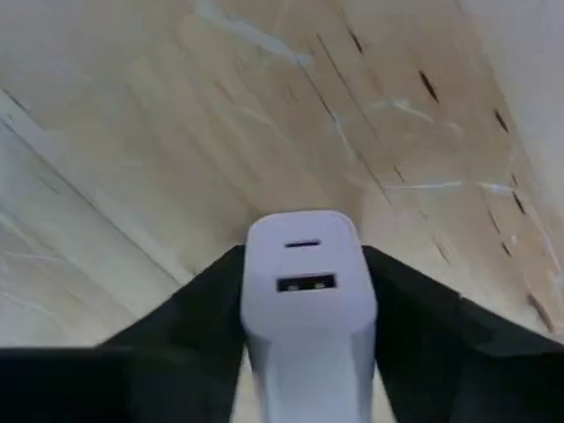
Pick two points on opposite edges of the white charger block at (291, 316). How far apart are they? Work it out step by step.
Real size ≈ 2.6 cm
Edges: (241, 316), (376, 316)
Size in pixels = 376 − 241 = 135 px
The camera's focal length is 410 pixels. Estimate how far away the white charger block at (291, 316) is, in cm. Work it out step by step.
Depth = focal length × real size ÷ size in pixels = 410 × 2.6 ÷ 135 = 7.9 cm
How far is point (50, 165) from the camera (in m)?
0.10
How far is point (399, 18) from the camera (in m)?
0.09
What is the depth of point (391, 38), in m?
0.09
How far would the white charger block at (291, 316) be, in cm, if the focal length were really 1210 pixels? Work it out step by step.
Depth = focal length × real size ÷ size in pixels = 1210 × 2.6 ÷ 135 = 23.3 cm
